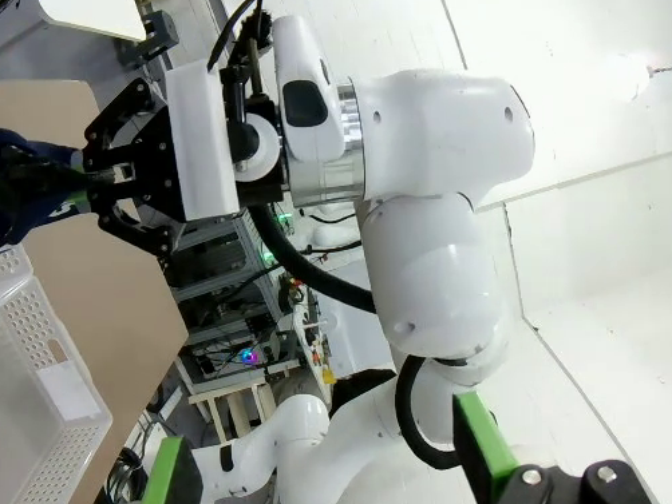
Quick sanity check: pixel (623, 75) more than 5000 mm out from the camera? no
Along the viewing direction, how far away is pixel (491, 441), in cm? 10.5
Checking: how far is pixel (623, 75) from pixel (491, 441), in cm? 417.2
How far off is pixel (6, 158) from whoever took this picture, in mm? 248
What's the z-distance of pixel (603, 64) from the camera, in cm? 338.6
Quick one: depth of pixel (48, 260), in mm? 605
